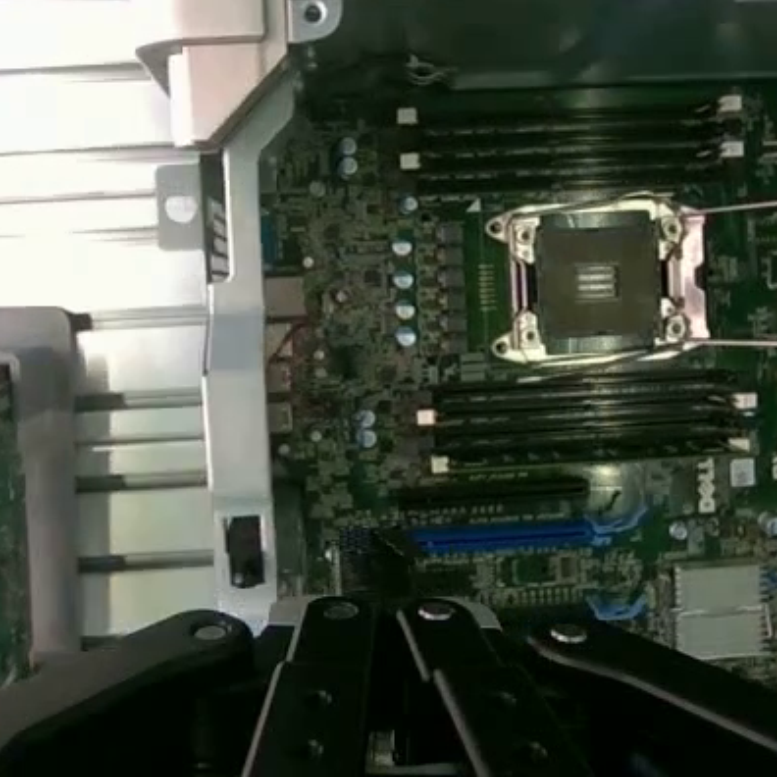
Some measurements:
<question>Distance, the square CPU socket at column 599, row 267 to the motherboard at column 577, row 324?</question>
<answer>28 millimeters</answer>
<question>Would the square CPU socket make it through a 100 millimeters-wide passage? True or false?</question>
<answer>true</answer>
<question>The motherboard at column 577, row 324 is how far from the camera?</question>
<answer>361 millimeters</answer>
